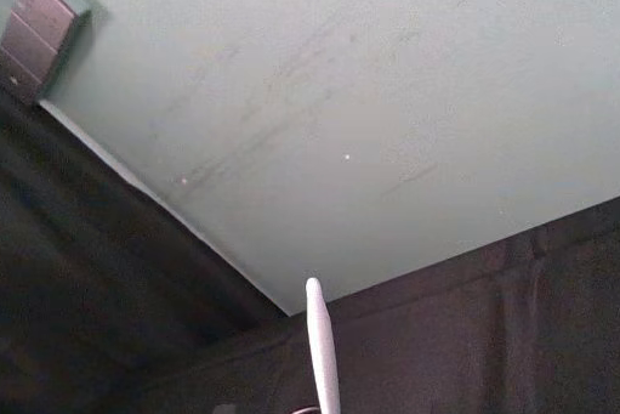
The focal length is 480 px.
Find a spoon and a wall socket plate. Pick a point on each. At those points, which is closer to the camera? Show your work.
Spoon: pixel (326, 400), depth ≈ 21.0 cm
Wall socket plate: pixel (41, 28), depth ≈ 76.6 cm
Compare the depths: 21.0 < 76.6
Closer to the camera: spoon
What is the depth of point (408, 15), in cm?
61.1
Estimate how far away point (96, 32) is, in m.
0.78
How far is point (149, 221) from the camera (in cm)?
98.9
